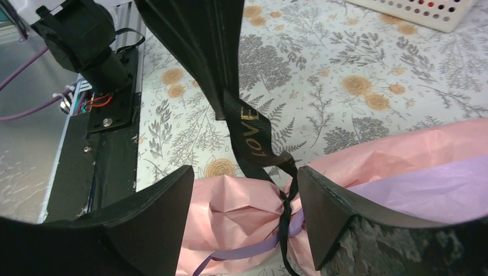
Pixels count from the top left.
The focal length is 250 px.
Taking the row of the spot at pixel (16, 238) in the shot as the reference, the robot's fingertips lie above it.
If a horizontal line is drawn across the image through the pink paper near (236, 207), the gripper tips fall above it.
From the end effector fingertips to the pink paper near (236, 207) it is 9 cm.
